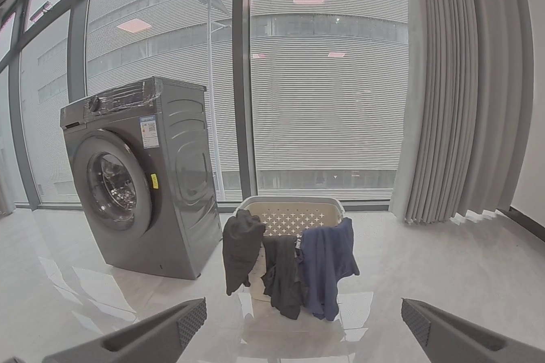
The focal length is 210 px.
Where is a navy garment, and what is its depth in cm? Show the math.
Location: (327, 261)
Opposite edges: (300, 275), (357, 266)
Size in pixels = sqrt((357 - 300)**2 + (275 - 266)**2) = 58 px
Actual size ~ 18.6 cm
Depth = focal length * actual size / size in pixels = 210 * 18.6 / 58 = 67.3 cm
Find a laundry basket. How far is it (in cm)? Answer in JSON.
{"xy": [284, 214], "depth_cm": 88.2}
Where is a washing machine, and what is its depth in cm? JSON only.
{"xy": [138, 149], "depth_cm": 62.0}
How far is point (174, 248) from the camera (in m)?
0.777
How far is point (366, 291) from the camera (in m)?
0.801
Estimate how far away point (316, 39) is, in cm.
114.0
